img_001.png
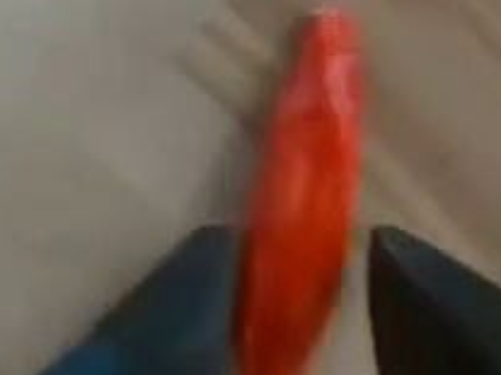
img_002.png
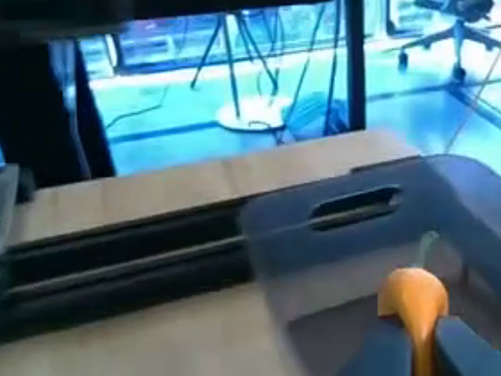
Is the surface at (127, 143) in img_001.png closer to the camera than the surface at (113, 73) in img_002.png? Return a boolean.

true

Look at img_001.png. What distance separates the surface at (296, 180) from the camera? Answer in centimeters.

about 10.3 centimeters

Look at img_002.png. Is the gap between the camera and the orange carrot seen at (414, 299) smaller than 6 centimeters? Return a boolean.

false

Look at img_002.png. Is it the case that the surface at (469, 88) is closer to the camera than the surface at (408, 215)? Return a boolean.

false

